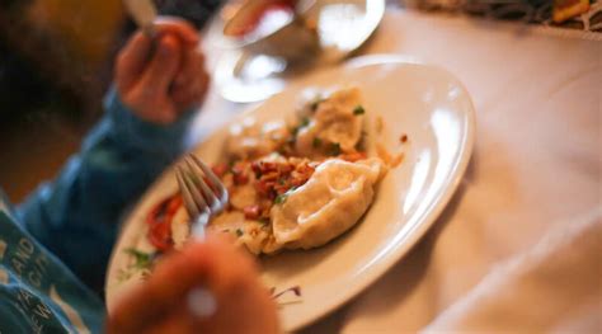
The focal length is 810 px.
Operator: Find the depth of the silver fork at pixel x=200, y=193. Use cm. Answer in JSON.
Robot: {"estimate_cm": 57.8}
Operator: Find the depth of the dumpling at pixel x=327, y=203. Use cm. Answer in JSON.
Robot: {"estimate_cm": 54.7}
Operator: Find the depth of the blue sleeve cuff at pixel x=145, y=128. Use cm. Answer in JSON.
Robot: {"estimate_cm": 71.5}
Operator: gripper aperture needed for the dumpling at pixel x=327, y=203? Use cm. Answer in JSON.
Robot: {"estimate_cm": 4.3}
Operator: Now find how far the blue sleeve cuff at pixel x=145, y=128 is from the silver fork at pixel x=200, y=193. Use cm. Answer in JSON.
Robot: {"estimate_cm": 16.0}
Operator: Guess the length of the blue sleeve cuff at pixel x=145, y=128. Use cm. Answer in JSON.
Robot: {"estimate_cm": 7.4}
